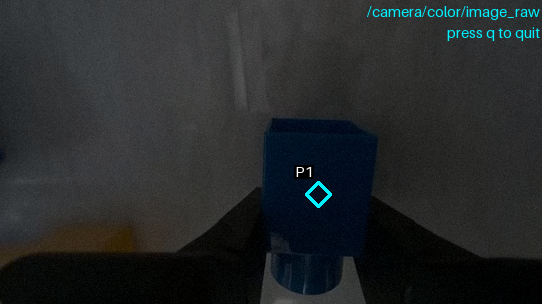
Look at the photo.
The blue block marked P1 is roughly 29 millimetres across.
